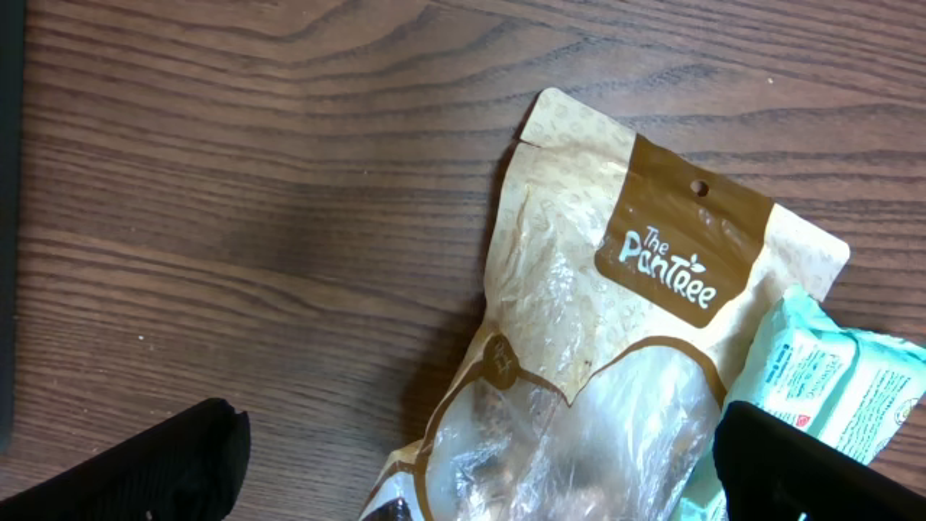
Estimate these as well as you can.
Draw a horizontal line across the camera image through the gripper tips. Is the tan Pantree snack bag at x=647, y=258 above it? Yes.
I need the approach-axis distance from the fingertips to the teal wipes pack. Along the gripper's pointing direction, the teal wipes pack lies ahead of the fingertips by 72 millimetres.
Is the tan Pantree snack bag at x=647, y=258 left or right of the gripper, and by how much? Centering the tool tip on the tan Pantree snack bag calls for a sideways translation of 71 millimetres to the right.
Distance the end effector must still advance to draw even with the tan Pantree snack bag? Measured along the approach axis, the fingertips are short of the tan Pantree snack bag by 94 millimetres.
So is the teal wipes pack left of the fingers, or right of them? Compared with the jaws, the teal wipes pack is off to the right.
